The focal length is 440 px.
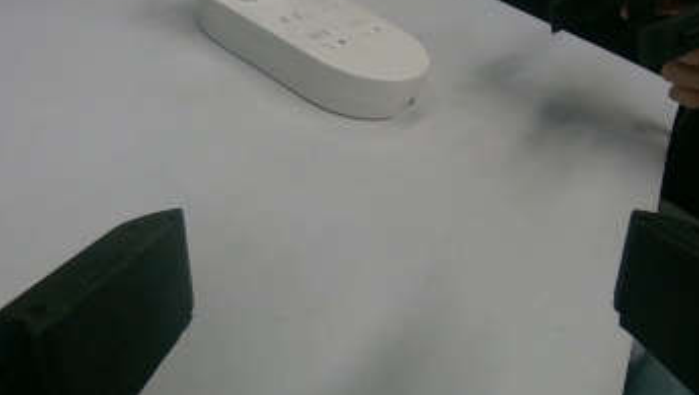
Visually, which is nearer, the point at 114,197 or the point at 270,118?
the point at 114,197

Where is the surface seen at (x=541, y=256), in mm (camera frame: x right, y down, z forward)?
(105, 32, 236)

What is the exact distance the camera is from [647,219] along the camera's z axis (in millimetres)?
80

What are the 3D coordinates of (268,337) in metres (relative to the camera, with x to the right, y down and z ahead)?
(-0.031, 0.053, 0.168)

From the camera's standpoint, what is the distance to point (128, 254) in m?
0.068

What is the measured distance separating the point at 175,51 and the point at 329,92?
10.6 cm

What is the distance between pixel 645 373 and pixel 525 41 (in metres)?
0.372

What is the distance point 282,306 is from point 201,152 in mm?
97

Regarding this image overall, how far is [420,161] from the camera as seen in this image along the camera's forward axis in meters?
0.269

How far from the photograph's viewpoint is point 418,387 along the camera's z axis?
16.8cm

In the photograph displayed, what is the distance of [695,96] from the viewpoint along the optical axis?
0.326 metres

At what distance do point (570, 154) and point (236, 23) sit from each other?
0.254m

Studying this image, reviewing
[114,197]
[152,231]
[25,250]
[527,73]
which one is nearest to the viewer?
[152,231]

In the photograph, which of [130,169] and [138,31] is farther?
[138,31]

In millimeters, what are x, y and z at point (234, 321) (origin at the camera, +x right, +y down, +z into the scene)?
(-44, 47, 169)

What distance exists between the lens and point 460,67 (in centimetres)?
37.9

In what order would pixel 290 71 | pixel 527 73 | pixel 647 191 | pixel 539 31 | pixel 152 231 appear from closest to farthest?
pixel 152 231 → pixel 290 71 → pixel 647 191 → pixel 527 73 → pixel 539 31

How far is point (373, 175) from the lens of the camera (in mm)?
249

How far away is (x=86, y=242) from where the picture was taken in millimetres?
177

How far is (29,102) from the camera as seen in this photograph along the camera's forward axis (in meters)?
0.223

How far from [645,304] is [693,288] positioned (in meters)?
0.010

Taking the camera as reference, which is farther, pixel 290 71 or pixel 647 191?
pixel 647 191

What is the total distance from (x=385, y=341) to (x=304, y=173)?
0.328ft
